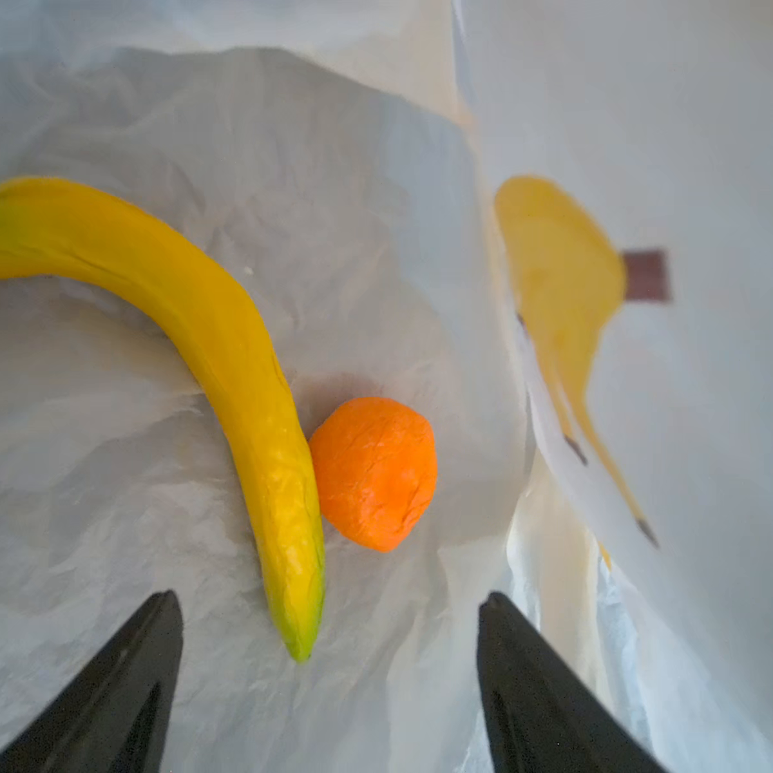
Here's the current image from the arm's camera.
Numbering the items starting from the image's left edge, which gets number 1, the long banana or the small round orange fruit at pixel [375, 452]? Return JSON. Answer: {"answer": "the long banana"}
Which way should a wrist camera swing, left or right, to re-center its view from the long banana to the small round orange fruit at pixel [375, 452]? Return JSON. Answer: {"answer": "right"}
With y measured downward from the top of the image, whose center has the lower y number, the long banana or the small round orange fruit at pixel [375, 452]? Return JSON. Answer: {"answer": "the long banana"}
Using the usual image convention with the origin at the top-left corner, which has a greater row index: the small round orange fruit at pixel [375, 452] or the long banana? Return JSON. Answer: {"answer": "the small round orange fruit"}
